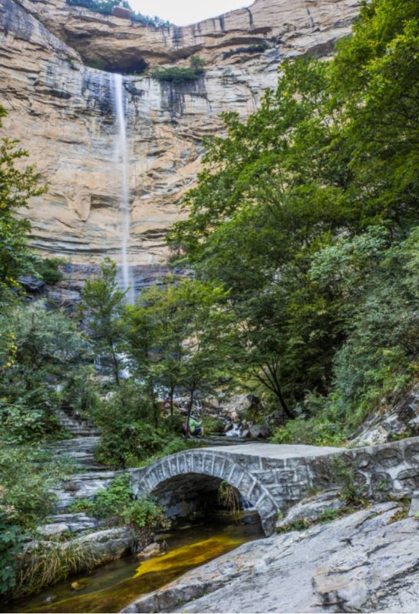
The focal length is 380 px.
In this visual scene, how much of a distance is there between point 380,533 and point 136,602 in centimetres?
247

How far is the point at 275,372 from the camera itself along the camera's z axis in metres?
11.3

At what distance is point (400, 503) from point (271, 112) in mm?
14456

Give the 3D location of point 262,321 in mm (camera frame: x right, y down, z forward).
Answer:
(1572, 430, 11188)

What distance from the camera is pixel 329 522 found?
3.91 m

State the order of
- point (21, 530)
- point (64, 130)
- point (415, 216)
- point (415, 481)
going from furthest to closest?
point (64, 130), point (415, 216), point (21, 530), point (415, 481)

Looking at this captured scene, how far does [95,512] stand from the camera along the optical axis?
275 inches

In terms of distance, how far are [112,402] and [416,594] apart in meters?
9.26

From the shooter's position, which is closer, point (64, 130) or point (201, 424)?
point (201, 424)

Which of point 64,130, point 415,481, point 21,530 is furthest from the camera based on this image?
point 64,130

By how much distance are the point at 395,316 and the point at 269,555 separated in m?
4.41

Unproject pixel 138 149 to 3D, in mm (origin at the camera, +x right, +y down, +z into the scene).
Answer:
(-6131, -13674, 32625)

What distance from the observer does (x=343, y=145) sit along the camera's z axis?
10.6m

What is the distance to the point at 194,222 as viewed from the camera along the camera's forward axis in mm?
14984

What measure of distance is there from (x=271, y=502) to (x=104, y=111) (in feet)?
116

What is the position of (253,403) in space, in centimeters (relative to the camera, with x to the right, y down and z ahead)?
(178, 388, 1516)

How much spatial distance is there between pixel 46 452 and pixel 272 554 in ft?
21.0

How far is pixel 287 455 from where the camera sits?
525 cm

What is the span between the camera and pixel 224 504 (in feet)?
29.3

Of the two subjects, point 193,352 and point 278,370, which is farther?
point 278,370

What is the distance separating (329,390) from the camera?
9.62 metres

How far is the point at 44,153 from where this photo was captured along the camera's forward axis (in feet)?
95.5

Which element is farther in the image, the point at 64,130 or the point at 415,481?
the point at 64,130
